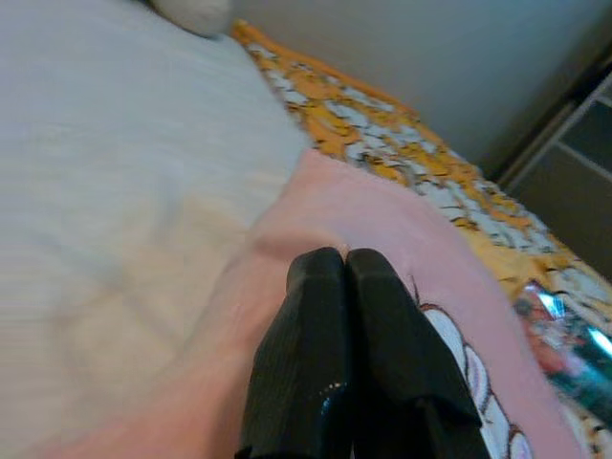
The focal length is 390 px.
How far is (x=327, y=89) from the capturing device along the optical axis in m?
1.123

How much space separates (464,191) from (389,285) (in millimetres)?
1005

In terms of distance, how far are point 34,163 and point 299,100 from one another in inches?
25.70

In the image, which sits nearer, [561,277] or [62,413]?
[62,413]

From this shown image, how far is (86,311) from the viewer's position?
0.267m

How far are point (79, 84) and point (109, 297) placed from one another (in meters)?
0.360

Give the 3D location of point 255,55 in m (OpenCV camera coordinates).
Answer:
(-0.144, -0.466, 1.028)

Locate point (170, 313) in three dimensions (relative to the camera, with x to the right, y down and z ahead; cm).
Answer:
(-10.8, 6.6, 29.8)

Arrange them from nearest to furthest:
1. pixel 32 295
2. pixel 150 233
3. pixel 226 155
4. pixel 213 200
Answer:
1. pixel 32 295
2. pixel 150 233
3. pixel 213 200
4. pixel 226 155

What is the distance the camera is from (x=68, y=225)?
0.317m

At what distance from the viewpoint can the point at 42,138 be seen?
1.263ft

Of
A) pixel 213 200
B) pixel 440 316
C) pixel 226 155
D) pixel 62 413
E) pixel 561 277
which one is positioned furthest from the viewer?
pixel 561 277

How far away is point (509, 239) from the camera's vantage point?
87.7cm

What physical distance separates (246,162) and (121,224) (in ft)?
0.811

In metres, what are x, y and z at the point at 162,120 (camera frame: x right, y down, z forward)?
(-0.208, -0.153, 0.538)

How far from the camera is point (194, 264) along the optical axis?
35.1 cm

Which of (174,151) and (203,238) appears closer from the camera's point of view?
(203,238)

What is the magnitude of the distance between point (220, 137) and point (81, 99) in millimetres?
186

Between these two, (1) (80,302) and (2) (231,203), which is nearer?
(1) (80,302)

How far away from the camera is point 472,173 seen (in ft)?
3.977

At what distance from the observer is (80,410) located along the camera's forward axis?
221 millimetres

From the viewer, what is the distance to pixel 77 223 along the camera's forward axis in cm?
32.3

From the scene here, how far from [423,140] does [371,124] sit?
26.8 centimetres
